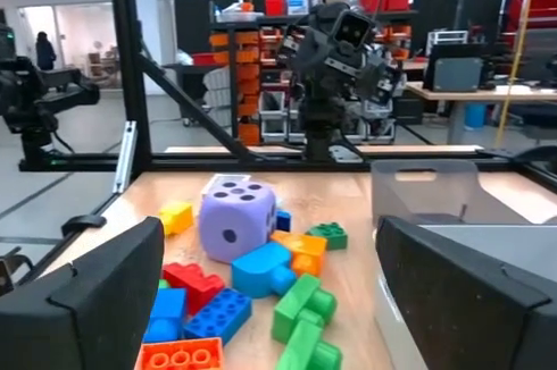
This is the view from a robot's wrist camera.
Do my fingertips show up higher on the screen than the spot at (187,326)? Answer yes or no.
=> Yes.
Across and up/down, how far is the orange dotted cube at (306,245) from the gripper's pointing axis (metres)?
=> The alignment correction needed for the orange dotted cube at (306,245) in gripper coordinates is 0.069 metres to the right and 0.169 metres down.
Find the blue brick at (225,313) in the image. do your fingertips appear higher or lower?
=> In the image, the fingertips appear higher than the blue brick at (225,313).
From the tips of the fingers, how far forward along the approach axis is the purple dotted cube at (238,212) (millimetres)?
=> The along-axis distance from the fingertips to the purple dotted cube at (238,212) works out to 272 millimetres.
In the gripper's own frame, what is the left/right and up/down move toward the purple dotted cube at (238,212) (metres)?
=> The sideways and vertical offset from the gripper's axis to the purple dotted cube at (238,212) is 0.007 metres to the left and 0.135 metres down.
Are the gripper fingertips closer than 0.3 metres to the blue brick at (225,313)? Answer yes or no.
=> yes
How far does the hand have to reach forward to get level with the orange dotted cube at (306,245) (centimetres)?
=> The approach-axis offset between the TCP and the orange dotted cube at (306,245) is 25.8 centimetres.
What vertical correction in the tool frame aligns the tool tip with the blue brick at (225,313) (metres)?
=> The TCP, moving up or down in the gripper's frame to center on the blue brick at (225,313), needs to go 0.181 metres down.
